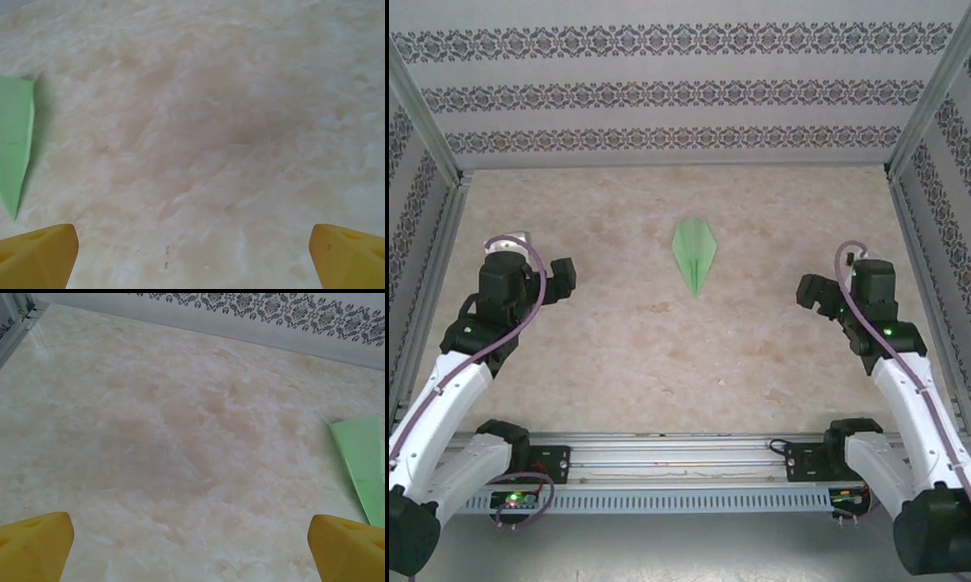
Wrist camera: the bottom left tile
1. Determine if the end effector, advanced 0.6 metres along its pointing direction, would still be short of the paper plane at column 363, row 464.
no
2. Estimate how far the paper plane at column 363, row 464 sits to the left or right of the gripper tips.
Best guess: 11.1 inches to the right.
